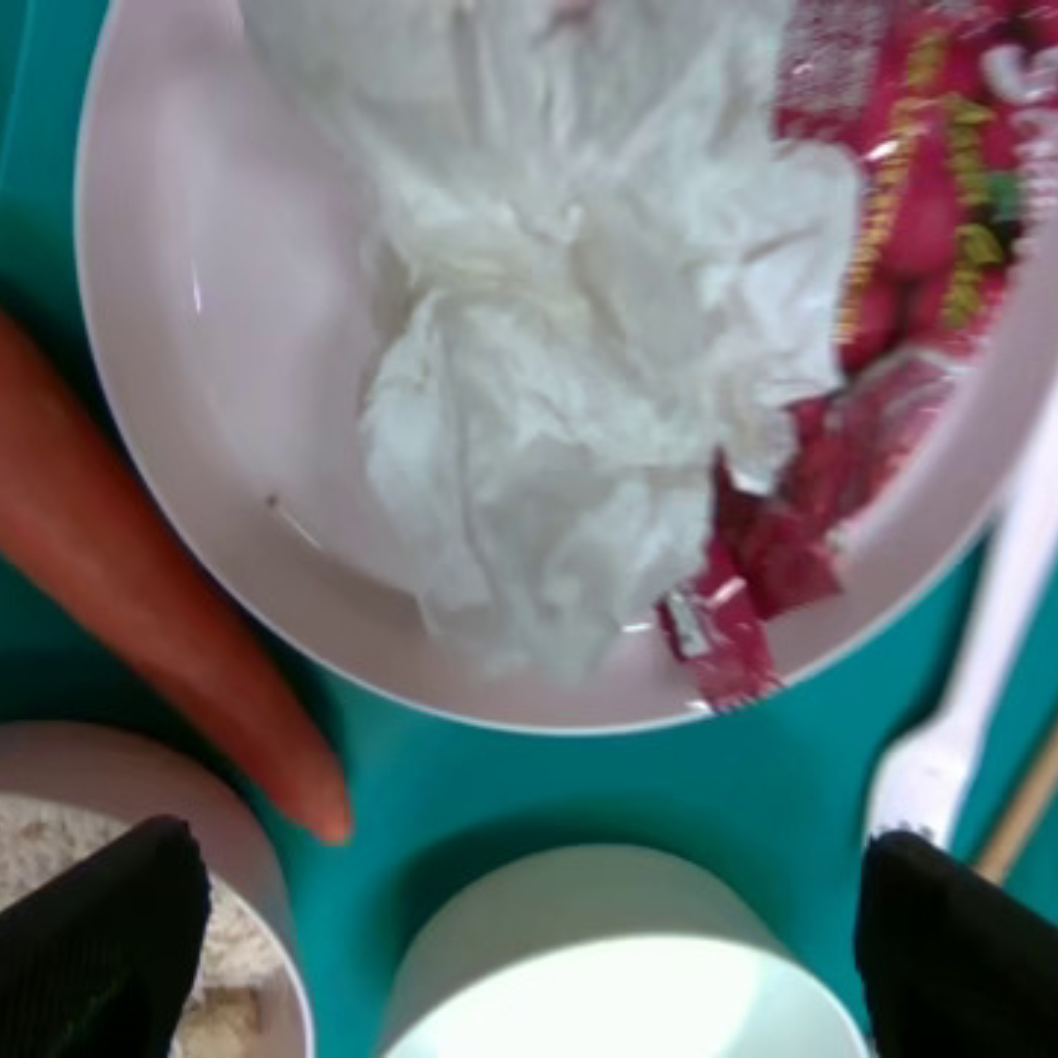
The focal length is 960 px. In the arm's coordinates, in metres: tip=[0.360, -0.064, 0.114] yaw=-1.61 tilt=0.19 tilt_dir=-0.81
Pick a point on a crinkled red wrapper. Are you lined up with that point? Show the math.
Crinkled red wrapper: pixel (927, 83)
Spot straight below the gripper: (472, 604)
Offset right in the picture ≈ 0.067 m
Offset up in the picture ≈ 0.083 m
Picture right, in the arm's axes = (cos(yaw), sin(yaw)) = (cos(-1.61), sin(-1.61)) = (-0.039, -0.999)
Picture up, in the arm's axes = (-sin(yaw), cos(yaw)) = (0.999, -0.039)
Move = offset right × picture right + offset up × picture up = 0.067 × (-0.039, -0.999) + 0.083 × (0.999, -0.039) = (0.080, -0.070) m
Target = tip + move = (0.360, -0.064) + (0.080, -0.070) = (0.440, -0.134) m
Length of the move = √(0.080² + (-0.070)²) = 0.106 m
Lined up (within 0.02 m)? 0.106 ≥ 0.02, so no
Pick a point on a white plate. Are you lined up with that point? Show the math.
White plate: pixel (216, 189)
Spot straight below the gripper: (472, 604)
Offset right in the picture ≈ -0.044 m
Offset up in the picture ≈ 0.067 m
Picture right, in the arm's axes = (cos(yaw), sin(yaw)) = (cos(-1.61), sin(-1.61)) = (-0.039, -0.999)
Picture up, in the arm's axes = (-sin(yaw), cos(yaw)) = (0.999, -0.039)
Move = offset right × picture right + offset up × picture up = -0.044 × (-0.039, -0.999) + 0.067 × (0.999, -0.039) = (0.069, 0.041) m
Target = tip + move = (0.360, -0.064) + (0.069, 0.041) = (0.429, -0.023) m
Length of the move = √(0.069² + 0.041²) = 0.080 m
Lined up (within 0.02 m)? 0.080 ≥ 0.02, so no
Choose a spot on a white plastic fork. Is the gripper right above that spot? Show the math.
White plastic fork: pixel (927, 768)
Spot straight below the gripper: (472, 604)
Offset right in the picture ≈ 0.117 m
Offset up in the picture ≈ -0.066 m
Picture right, in the arm's axes = (cos(yaw), sin(yaw)) = (cos(-1.61), sin(-1.61)) = (-0.039, -0.999)
Picture up, in the arm's axes = (-sin(yaw), cos(yaw)) = (0.999, -0.039)
Move = offset right × picture right + offset up × picture up = 0.117 × (-0.039, -0.999) + (-0.066) × (0.999, -0.039) = (-0.070, -0.114) m
Target = tip + move = (0.360, -0.064) + (-0.070, -0.114) = (0.290, -0.178) m
Length of the move = √((-0.070)² + (-0.114)²) = 0.134 m
Lined up (within 0.02 m)? 0.134 ≥ 0.02, so no
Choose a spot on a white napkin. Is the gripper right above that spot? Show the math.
White napkin: pixel (612, 239)
Spot straight below the gripper: (472, 604)
Offset right in the picture ≈ 0.022 m
Offset up in the picture ≈ 0.060 m
Picture right, in the arm's axes = (cos(yaw), sin(yaw)) = (cos(-1.61), sin(-1.61)) = (-0.039, -0.999)
Picture up, in the arm's axes = (-sin(yaw), cos(yaw)) = (0.999, -0.039)
Move = offset right × picture right + offset up × picture up = 0.022 × (-0.039, -0.999) + 0.060 × (0.999, -0.039) = (0.059, -0.024) m
Target = tip + move = (0.360, -0.064) + (0.059, -0.024) = (0.419, -0.088) m
Length of the move = √(0.059² + (-0.024)²) = 0.064 m
Lined up (within 0.02 m)? 0.064 ≥ 0.02, so no
